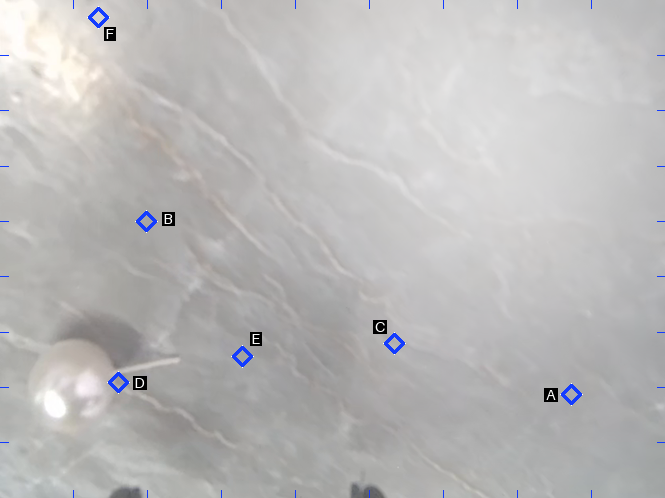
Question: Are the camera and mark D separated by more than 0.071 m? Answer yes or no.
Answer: Yes.

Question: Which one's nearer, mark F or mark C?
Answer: For mark F versus mark C, closer to the camera is mark F.

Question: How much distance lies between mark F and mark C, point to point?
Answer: The distance from mark F to mark C is 0.066 m.

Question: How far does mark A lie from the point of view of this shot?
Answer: Mark A is at a depth of 0.108 m.

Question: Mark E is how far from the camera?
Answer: Mark E has a depth from the camera of 0.093 m.

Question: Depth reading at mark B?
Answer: Mark B is at a depth of 0.077 m.

